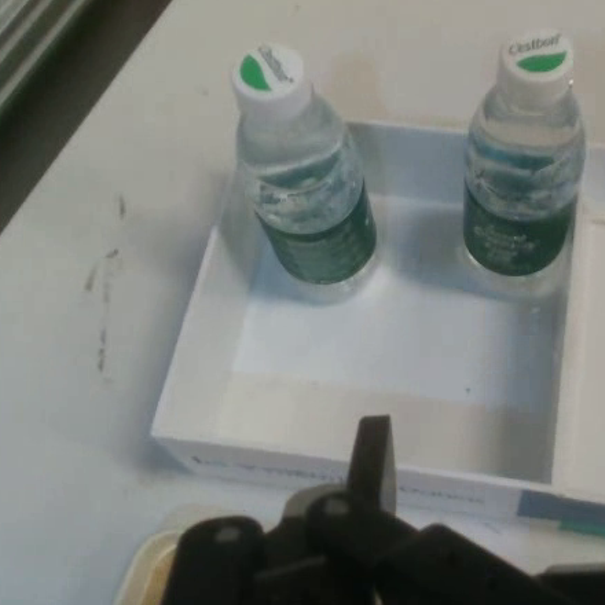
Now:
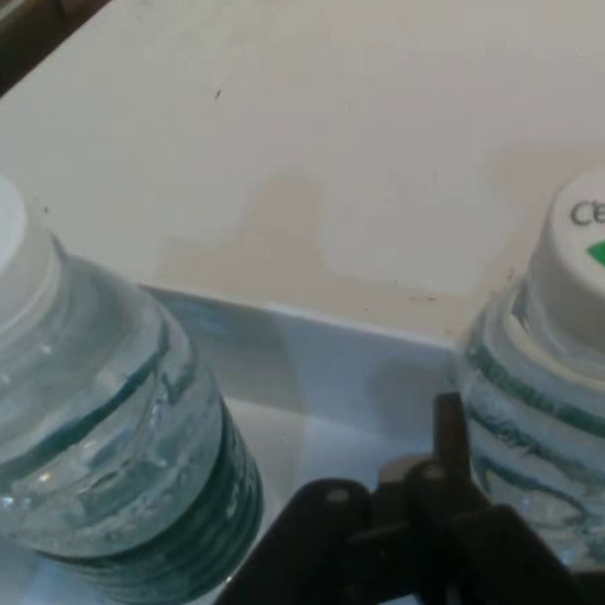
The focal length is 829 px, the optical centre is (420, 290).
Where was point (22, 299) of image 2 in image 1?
[304, 94]
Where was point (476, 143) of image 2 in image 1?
[475, 21]
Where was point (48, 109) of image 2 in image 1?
[190, 27]
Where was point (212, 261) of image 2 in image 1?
hidden
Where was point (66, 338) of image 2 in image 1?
[314, 115]
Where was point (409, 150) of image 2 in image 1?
[430, 31]
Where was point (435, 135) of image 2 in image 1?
[447, 19]
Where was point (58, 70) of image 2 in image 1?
[190, 0]
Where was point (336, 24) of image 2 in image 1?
out of view
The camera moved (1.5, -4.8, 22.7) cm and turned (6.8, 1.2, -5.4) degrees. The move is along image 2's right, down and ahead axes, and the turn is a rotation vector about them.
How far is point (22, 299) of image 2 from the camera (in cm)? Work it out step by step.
Same point in image 1: (304, 94)
Lens distortion: small
Without the rotation = (304, 94) rotated by (-6.8, -1.2, 5.4) degrees = (303, 184)
Shift in x = 303 − 22 = 281 px
Pixels from centre = 303 − 420 = -117 px
Depth = (focal length × move right − pixels from centre × move ahead) ÷ shift = (829 × 1.5 − (-117) × 22.7) ÷ 281 = (1243.5 − (-2655.9)) ÷ 281 = 3899.4 ÷ 281 = 13.9 cm
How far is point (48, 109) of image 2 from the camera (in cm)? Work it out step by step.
Same point in image 1: (190, 27)
Lens distortion: small
Without the rotation = (190, 27) rotated by (-6.8, -1.2, 5.4) degrees = (199, 110)
Shift in x = 199 − 48 = 151 px
Pixels from centre = 199 − 420 = -221 px
Depth = (focal length × move right − pixels from centre × move ahead) ÷ shift = (829 × 1.5 − (-221) × 22.7) ÷ 151 = (1243.5 − (-5016.7)) ÷ 151 = 6260.2 ÷ 151 = 41.5 cm
